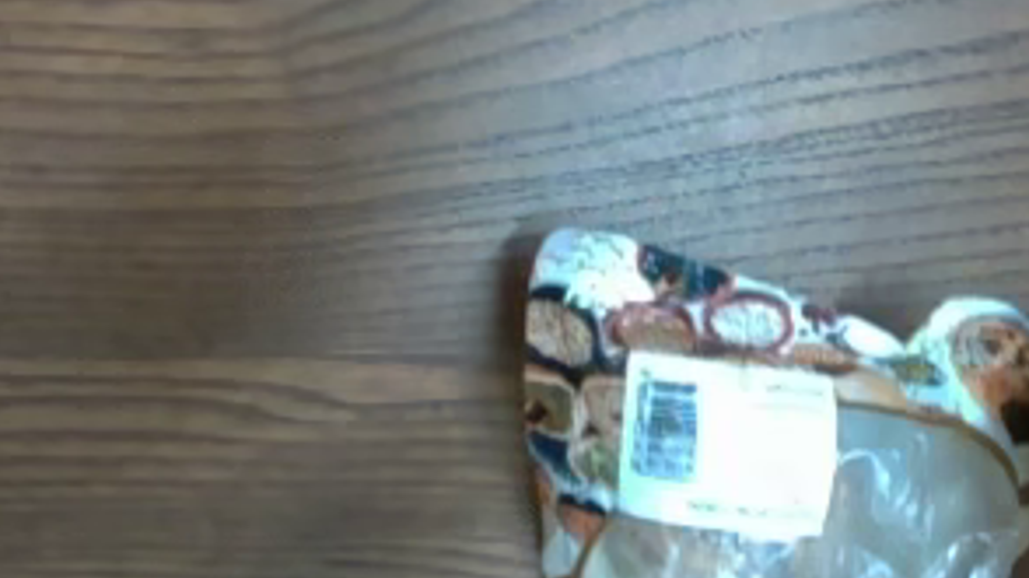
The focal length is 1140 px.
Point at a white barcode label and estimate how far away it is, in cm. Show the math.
Position in the image: (729, 425)
Edge pixels: (626, 434), (834, 461)
Span in the image = sqrt((834 - 626)**2 + (461 - 434)**2) = 210 px
Actual span ~ 5.0 cm
Depth = focal length * actual span / span in the image = 1140 * 5.0 / 210 = 27.1 cm
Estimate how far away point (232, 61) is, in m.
0.302
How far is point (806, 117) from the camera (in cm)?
31.8
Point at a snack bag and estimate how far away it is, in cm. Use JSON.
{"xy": [806, 471], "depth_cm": 26.9}
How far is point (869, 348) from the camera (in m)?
0.273
